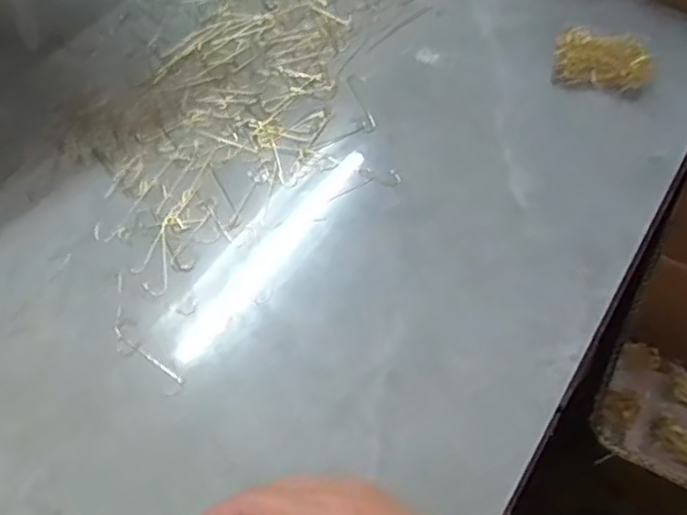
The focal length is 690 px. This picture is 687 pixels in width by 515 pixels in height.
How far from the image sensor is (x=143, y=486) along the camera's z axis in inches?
14.71

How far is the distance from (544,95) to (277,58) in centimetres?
22.4

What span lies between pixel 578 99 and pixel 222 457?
0.399 m

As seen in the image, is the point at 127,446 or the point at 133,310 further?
the point at 133,310

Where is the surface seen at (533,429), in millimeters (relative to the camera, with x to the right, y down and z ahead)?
(111, 101, 401)

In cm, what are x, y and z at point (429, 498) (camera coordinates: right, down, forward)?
(4.8, 13.3, 37.4)

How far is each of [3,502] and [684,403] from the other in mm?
757

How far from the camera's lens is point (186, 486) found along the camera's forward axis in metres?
0.374

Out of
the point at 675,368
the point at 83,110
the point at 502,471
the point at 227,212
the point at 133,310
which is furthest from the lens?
the point at 675,368

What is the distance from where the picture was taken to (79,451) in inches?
15.09

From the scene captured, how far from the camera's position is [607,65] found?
57.1 centimetres

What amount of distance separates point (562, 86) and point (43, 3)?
1.501 feet

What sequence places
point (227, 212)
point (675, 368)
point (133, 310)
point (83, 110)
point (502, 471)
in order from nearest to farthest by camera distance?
point (502, 471) < point (133, 310) < point (227, 212) < point (83, 110) < point (675, 368)

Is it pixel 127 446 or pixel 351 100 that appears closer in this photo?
pixel 127 446

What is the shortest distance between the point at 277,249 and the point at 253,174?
72 mm

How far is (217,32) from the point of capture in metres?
0.602

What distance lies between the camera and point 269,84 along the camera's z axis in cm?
56.7

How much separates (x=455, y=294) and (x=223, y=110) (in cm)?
23.7

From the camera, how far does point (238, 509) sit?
30.2cm

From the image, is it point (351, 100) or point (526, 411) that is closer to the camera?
point (526, 411)

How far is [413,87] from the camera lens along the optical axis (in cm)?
56.1

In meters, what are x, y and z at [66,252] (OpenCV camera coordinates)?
(-0.186, -0.003, 0.456)

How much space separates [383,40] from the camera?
0.598 metres
